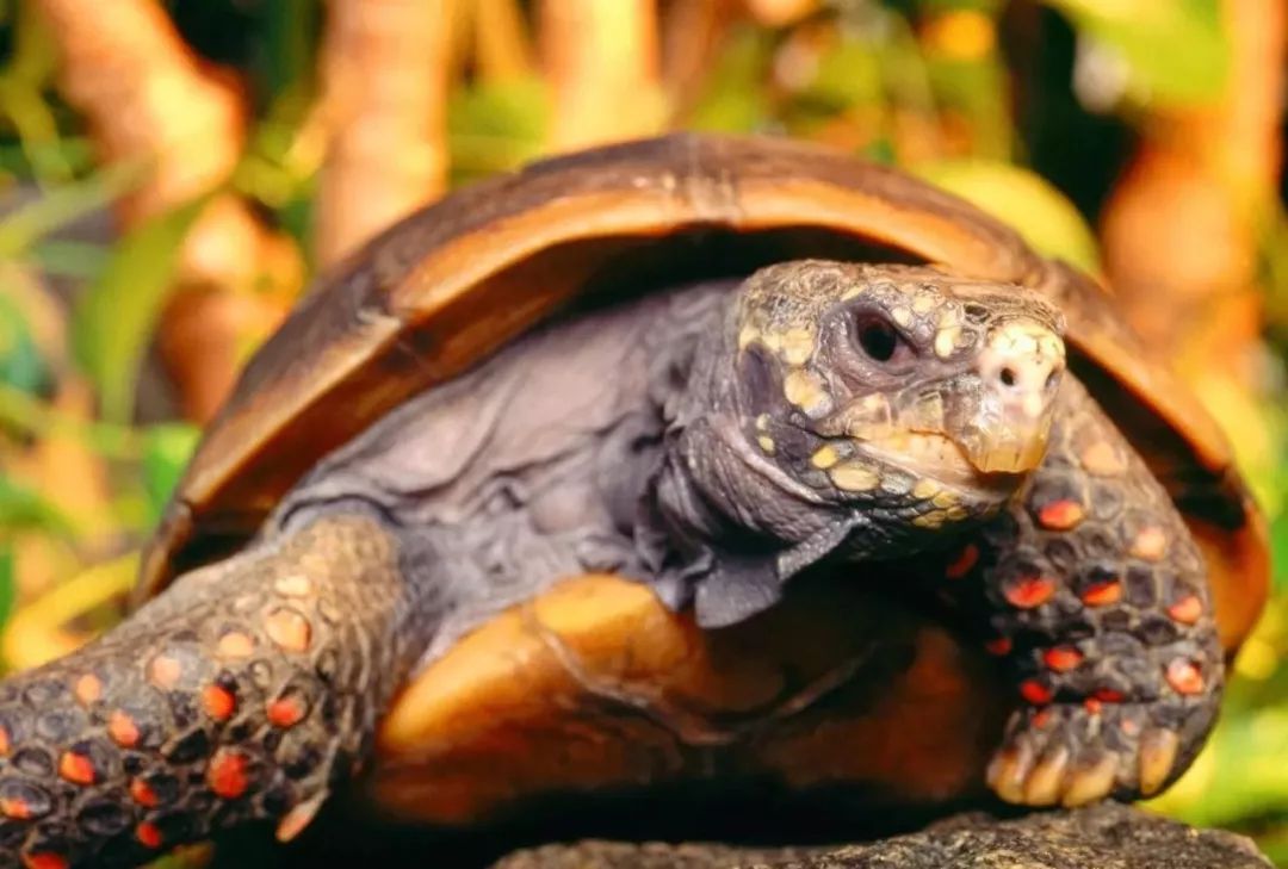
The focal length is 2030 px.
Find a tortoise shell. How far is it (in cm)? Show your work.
Position in the image: (641, 250)
Endpoints: (208, 444), (1227, 451)
Apparent span = √((1227 − 208)² + (451 − 444)²) = 1019 px
Physical span ≈ 19.5 cm
Distance = focal length × physical span / apparent span = 2030 × 19.5 / 1019 = 38.8 cm
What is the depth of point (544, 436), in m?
0.408
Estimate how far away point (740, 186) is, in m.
0.380
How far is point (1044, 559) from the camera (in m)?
0.366
